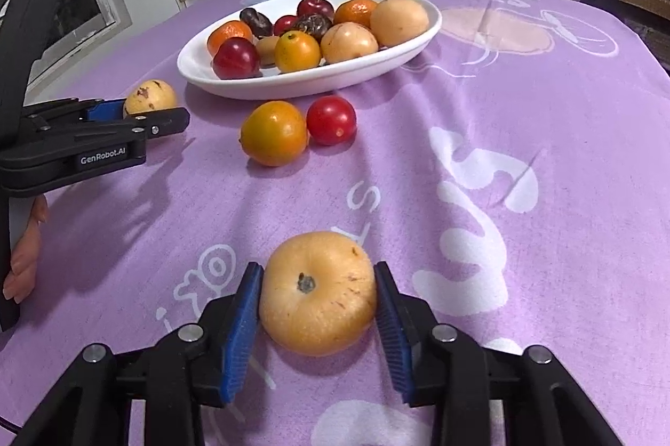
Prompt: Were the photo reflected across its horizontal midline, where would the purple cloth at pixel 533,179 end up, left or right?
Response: Right.

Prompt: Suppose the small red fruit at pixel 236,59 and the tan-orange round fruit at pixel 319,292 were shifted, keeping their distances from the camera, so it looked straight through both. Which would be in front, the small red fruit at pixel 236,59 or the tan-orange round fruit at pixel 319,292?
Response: The tan-orange round fruit.

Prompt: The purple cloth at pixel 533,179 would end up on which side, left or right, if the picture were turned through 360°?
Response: Right.

